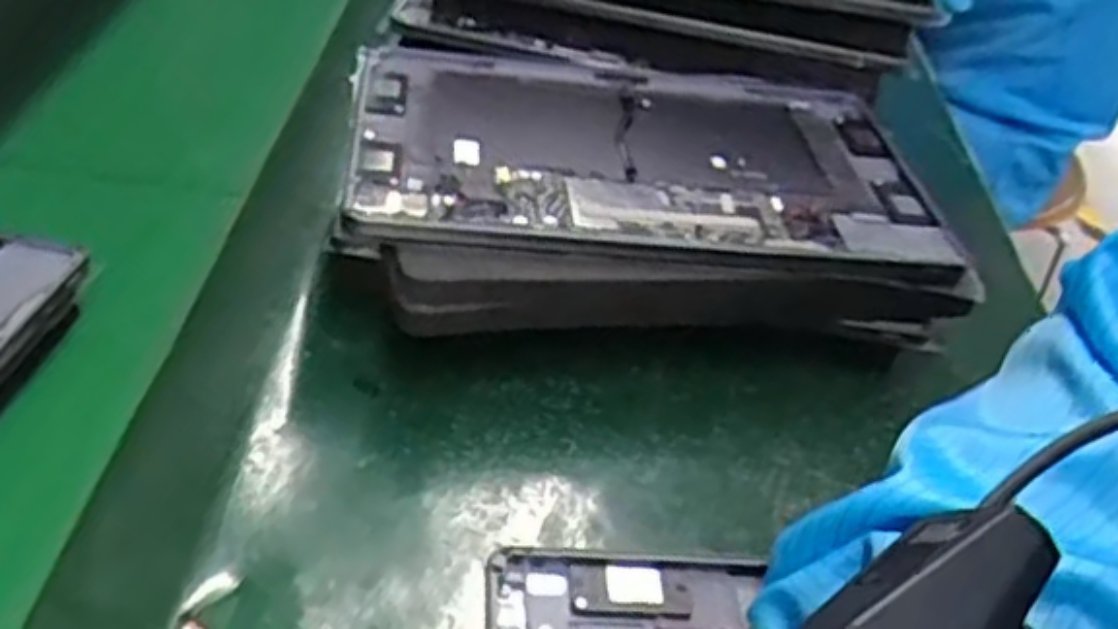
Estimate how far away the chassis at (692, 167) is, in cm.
53.4
